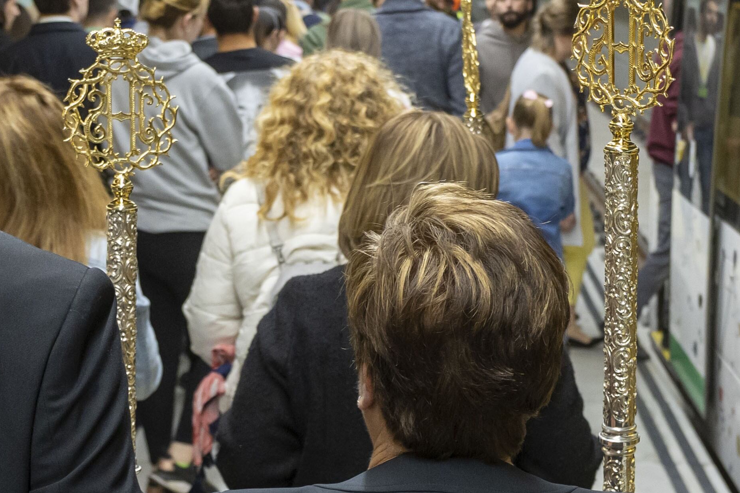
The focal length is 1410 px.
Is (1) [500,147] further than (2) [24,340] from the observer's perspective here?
Yes

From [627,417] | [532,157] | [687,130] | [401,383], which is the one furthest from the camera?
[687,130]

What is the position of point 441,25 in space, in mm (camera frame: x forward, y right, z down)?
(6134, 306, -950)

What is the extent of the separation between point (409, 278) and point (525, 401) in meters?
0.16

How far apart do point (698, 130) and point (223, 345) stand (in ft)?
8.62

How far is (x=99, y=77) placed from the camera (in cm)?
217

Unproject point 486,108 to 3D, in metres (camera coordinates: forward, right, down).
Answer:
(7.21, 0.59, -0.70)

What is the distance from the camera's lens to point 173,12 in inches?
199

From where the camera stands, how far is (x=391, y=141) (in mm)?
2506

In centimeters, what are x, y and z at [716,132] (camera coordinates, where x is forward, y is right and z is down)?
(517, 125, -41)

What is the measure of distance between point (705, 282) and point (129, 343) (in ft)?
11.7

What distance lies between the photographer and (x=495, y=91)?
281 inches

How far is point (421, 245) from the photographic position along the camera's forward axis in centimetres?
141

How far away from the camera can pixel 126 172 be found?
2154 millimetres

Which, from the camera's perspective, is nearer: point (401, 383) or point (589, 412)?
point (401, 383)

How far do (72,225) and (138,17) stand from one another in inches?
118

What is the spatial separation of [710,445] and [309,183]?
287 centimetres

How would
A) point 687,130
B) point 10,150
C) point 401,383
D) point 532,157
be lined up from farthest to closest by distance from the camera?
point 687,130 → point 532,157 → point 10,150 → point 401,383

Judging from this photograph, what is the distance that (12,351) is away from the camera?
1344 mm

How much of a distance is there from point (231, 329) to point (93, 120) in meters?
1.40

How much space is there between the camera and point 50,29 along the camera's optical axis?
514 centimetres

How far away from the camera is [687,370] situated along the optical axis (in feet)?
19.8

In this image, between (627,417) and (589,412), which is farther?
(589,412)
